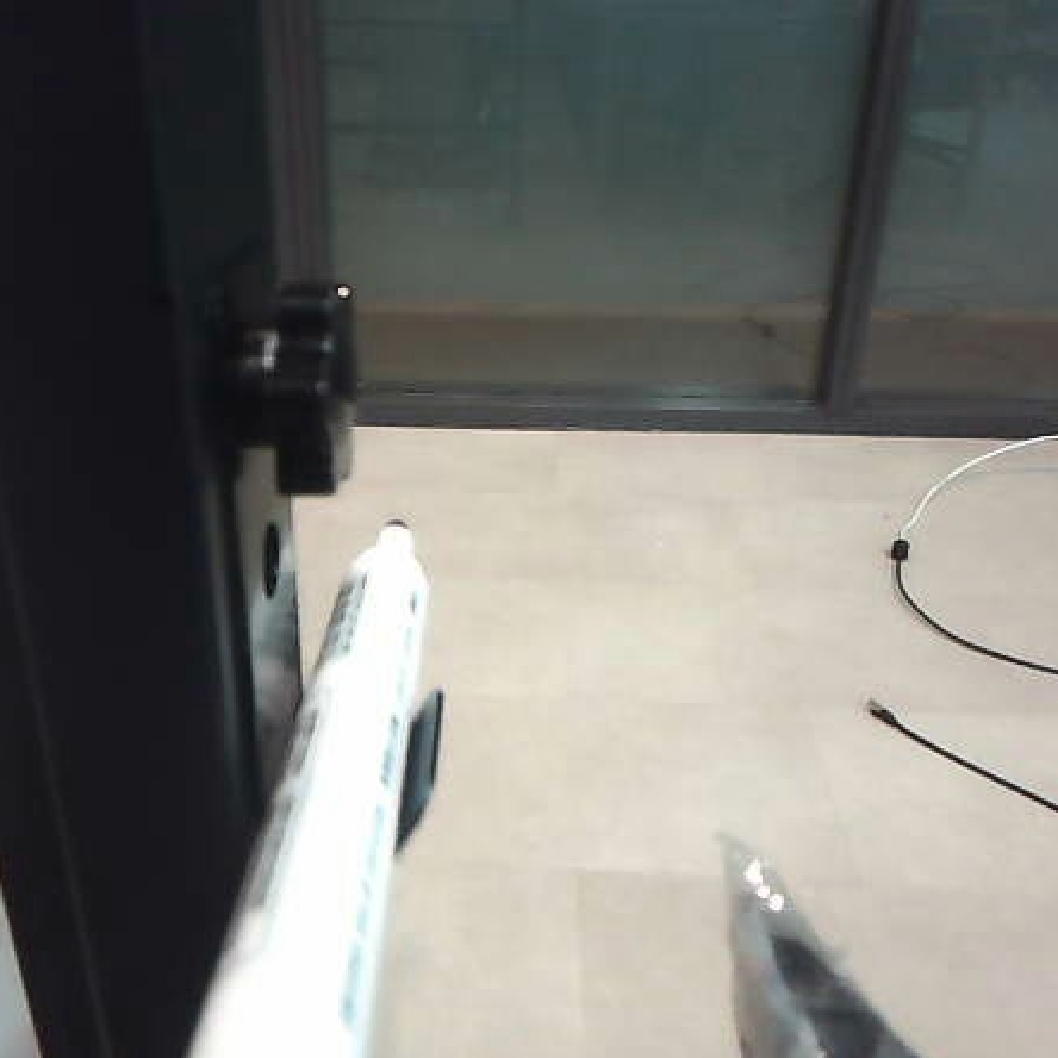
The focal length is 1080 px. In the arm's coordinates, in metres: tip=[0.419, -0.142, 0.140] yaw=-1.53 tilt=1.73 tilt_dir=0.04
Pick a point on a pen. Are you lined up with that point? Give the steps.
Pen: pixel (332, 816)
Going straight down, the gripper lands at: (330, 984)
Gap right in the picture ~ -0.002 m
Gap up in the picture ~ 0.023 m
Picture right, in the arm's axes = (cos(yaw), sin(yaw)) = (cos(-1.53), sin(-1.53)) = (0.041, -0.999)
Picture up, in the arm's axes = (-sin(yaw), cos(yaw)) = (0.999, 0.041)
Move = gap right * picture right + gap up * picture up = -0.002 * (0.041, -0.999) + 0.023 * (0.999, 0.041) = (0.023, 0.003) m
New position = tip + move = (0.419, -0.142) + (0.023, 0.003) = (0.442, -0.139) m
Length of the move = sqrt(0.023**2 + 0.003**2) = 0.023 m
Lined up (within 0.02 m)? 0.023 >= 0.02, so no
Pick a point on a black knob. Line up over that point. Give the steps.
Black knob: pixel (291, 377)
Going straight down, the gripper lands at: (330, 984)
Gap right in the picture ~ -0.005 m
Gap up in the picture ~ 0.029 m
Picture right, in the arm's axes = (cos(yaw), sin(yaw)) = (cos(-1.53), sin(-1.53)) = (0.041, -0.999)
Picture up, in the arm's axes = (-sin(yaw), cos(yaw)) = (0.999, 0.041)
Move = gap right * picture right + gap up * picture up = -0.005 * (0.041, -0.999) + 0.029 * (0.999, 0.041) = (0.029, 0.006) m
New position = tip + move = (0.419, -0.142) + (0.029, 0.006) = (0.448, -0.136) m
Length of the move = sqrt(0.029**2 + 0.006**2) = 0.030 m
Lined up already (within 0.02 m)? 0.030 >= 0.02, so no
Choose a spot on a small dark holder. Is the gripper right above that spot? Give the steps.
Small dark holder: pixel (415, 761)
Going straight down, the gripper lands at: (330, 984)
Gap right in the picture ~ 0.007 m
Gap up in the picture ~ 0.040 m
Picture right, in the arm's axes = (cos(yaw), sin(yaw)) = (cos(-1.53), sin(-1.53)) = (0.041, -0.999)
Picture up, in the arm's axes = (-sin(yaw), cos(yaw)) = (0.999, 0.041)
Move = gap right * picture right + gap up * picture up = 0.007 * (0.041, -0.999) + 0.040 * (0.999, 0.041) = (0.040, -0.005) m
New position = tip + move = (0.419, -0.142) + (0.040, -0.005) = (0.459, -0.147) m
Length of the move = sqrt(0.040**2 + (-0.005)**2) = 0.040 m
Lined up (within 0.02 m)? 0.040 >= 0.02, so no
